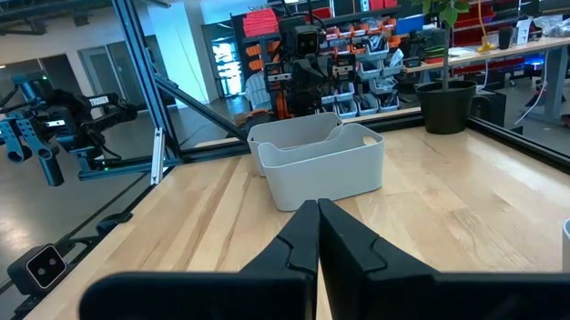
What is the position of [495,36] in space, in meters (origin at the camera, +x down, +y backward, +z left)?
(-1.022, -2.411, -1.747)

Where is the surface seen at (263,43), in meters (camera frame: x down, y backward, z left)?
(-0.975, -2.459, 0.178)

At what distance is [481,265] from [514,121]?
10.570 feet

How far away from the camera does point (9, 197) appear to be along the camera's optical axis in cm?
342.3

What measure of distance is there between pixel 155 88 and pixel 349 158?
0.53m

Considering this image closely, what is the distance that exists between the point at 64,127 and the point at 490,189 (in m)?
0.89

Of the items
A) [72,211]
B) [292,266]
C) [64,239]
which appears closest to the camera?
[292,266]

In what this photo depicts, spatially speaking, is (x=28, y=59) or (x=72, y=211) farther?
(x=28, y=59)

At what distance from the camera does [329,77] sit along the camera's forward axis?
566 millimetres

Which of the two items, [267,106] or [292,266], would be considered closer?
[292,266]

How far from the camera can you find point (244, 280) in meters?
0.04

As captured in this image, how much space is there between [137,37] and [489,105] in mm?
840

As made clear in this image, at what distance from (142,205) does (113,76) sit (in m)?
5.18

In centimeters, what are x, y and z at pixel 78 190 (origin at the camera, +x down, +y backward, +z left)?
(33.8, -324.2, 227.8)

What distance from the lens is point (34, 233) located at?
8.003 feet

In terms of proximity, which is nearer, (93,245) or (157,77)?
(93,245)

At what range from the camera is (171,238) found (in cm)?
44.8

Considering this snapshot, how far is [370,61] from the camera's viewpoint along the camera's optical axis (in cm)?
221.8

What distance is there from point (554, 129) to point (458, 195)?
116.89 inches

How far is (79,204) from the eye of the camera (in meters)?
2.87

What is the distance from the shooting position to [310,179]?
0.44 m

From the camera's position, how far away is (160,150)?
2.381ft

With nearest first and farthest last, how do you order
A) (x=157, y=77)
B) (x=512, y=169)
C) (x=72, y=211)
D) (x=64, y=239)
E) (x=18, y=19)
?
(x=512, y=169) → (x=157, y=77) → (x=64, y=239) → (x=72, y=211) → (x=18, y=19)
